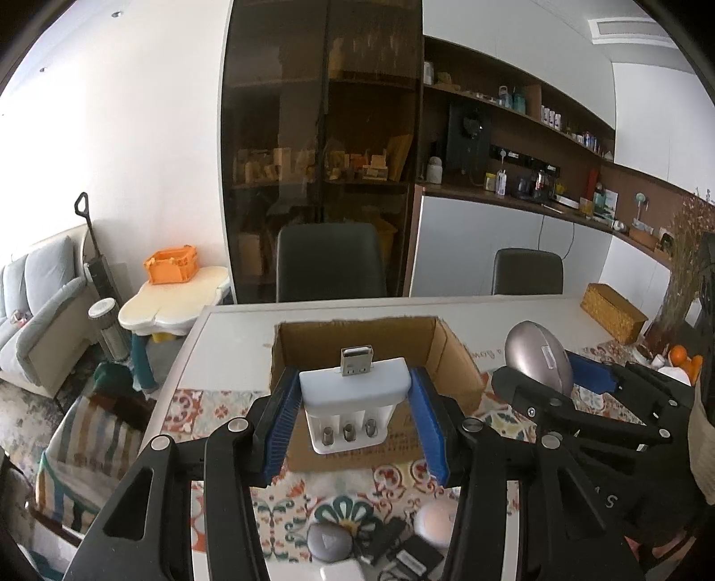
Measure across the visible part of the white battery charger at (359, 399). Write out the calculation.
True size ≈ 4.4 cm
Edges: (305, 411), (408, 390)
Size in pixels = √((408 − 305)² + (411 − 390)²) = 105 px
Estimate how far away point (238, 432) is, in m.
0.070
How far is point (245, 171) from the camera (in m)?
1.030
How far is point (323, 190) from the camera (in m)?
1.145
